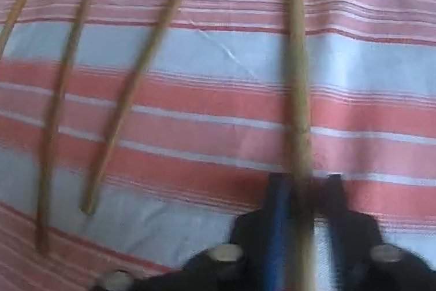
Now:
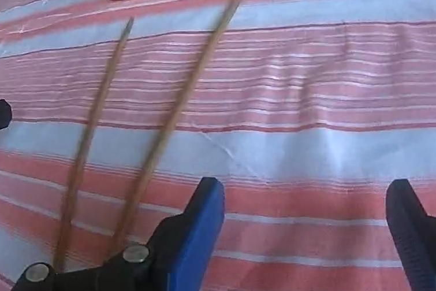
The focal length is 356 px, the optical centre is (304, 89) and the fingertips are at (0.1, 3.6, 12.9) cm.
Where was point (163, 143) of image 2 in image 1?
[158, 41]
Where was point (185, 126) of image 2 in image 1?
[181, 23]
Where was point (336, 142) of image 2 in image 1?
[341, 49]
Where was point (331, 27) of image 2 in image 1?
out of view
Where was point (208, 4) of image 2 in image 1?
out of view
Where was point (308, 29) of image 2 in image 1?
out of view
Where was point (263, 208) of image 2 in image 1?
[264, 113]
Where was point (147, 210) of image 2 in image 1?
[140, 113]
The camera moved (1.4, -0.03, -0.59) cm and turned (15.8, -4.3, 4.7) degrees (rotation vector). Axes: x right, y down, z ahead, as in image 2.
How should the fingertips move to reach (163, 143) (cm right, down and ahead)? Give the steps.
Same point in image 1: (158, 41)
Lens distortion: noticeable, but triangulation still works here
Corrected for the turn = (158, 41) rotated by (-15.8, 4.3, -4.7) degrees = (188, 151)
Disparity in x = 188 - 163 = 25 px
Pixels from centre = 188 - 304 = -116 px
Depth = (focal length * move right - pixels from centre * move ahead) / disparity = (356 * 1.4 - (-116) * (-0.59)) / 25 = (498.4 - 68.44) / 25 = 429.96 / 25 = 17.2 cm
Right of the camera: about -7.2 cm
Down from the camera: about 2.8 cm
From the fingertips = (right, down, depth) - fingertips = (-7.2, 2.8, 17.2) - (0.1, 3.6, 12.9) = (-7.3, -0.8, 4.3) cm
If I closed now, would that point be between the fingertips? no
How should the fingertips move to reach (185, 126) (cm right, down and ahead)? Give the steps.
Same point in image 1: (181, 23)
Lens distortion: small
Corrected for the turn = (181, 23) rotated by (-15.8, 4.3, -4.7) degrees = (210, 131)
Disparity in x = 210 - 185 = 25 px
Pixels from centre = 210 - 304 = -94 px
Depth = (focal length * move right - pixels from centre * move ahead) / disparity = (356 * 1.4 - (-94) * (-0.59)) / 25 = (498.4 - 55.46) / 25 = 442.94 / 25 = 17.7 cm
Right of the camera: about -6.2 cm
Down from the camera: about 1.9 cm
From the fingertips = (right, down, depth) - fingertips = (-6.2, 1.9, 17.7) - (0.1, 3.6, 12.9) = (-6.3, -1.7, 4.8) cm
If I closed now, would that point be between the fingertips? no
